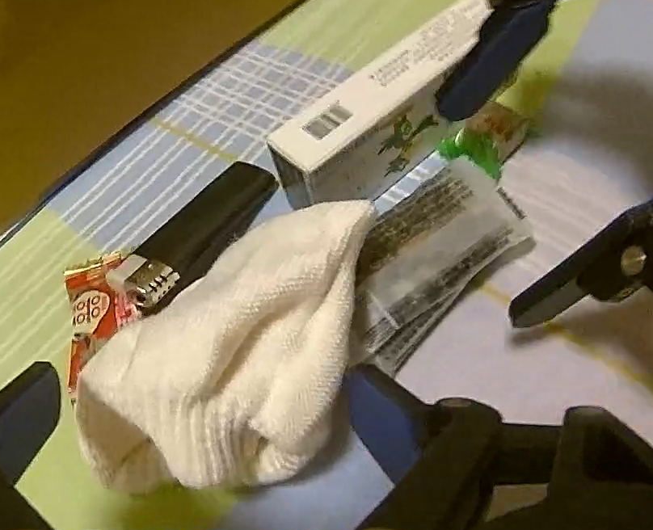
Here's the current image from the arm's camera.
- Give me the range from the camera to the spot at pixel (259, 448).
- Its depth is about 0.16 m.
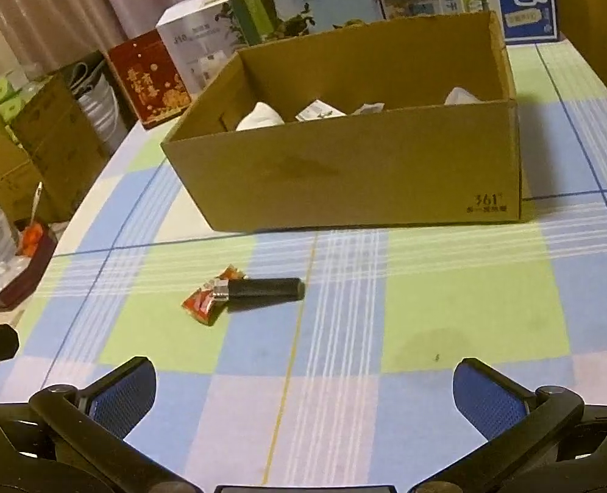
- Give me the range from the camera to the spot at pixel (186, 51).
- Its depth is about 0.67 m.
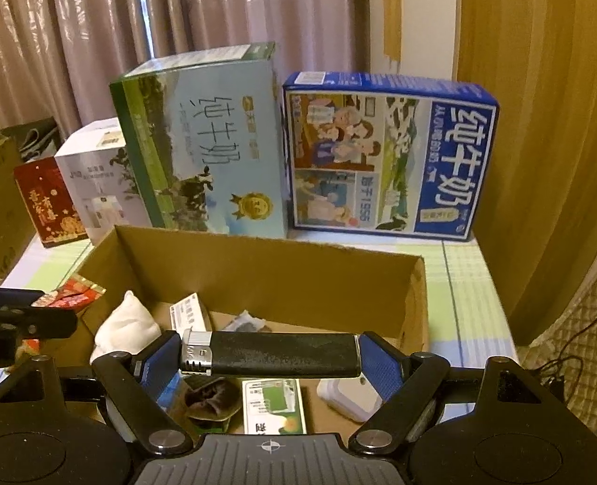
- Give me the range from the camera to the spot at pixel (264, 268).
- Its depth is about 0.35 m.
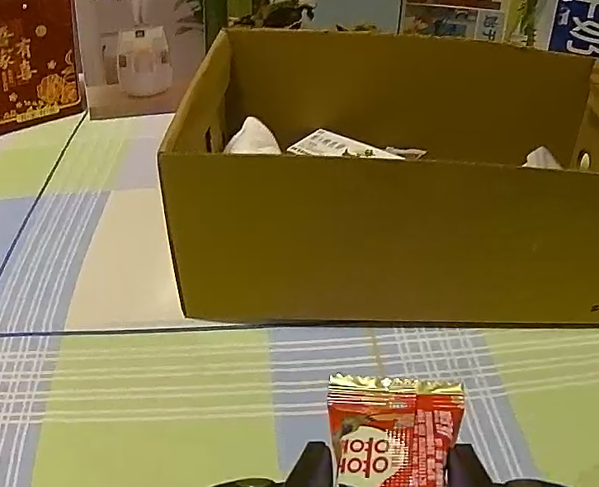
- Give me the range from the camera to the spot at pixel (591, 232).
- Its depth is about 0.35 m.
